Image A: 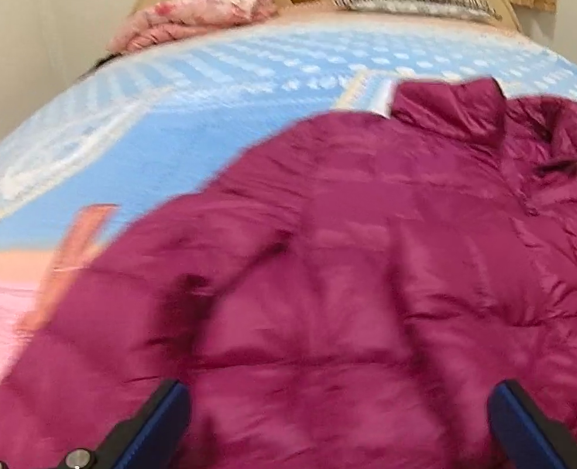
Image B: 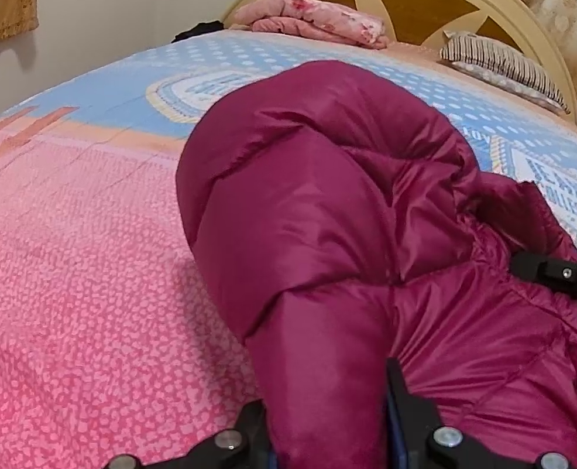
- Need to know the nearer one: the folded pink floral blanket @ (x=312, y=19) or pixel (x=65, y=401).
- pixel (x=65, y=401)
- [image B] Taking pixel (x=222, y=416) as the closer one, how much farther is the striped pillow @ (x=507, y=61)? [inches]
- around 41.3 inches
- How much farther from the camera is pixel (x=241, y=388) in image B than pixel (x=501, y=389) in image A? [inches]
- 3.2 inches
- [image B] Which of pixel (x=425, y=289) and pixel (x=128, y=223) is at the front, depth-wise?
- pixel (x=425, y=289)
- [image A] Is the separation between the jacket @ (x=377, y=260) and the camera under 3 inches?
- no
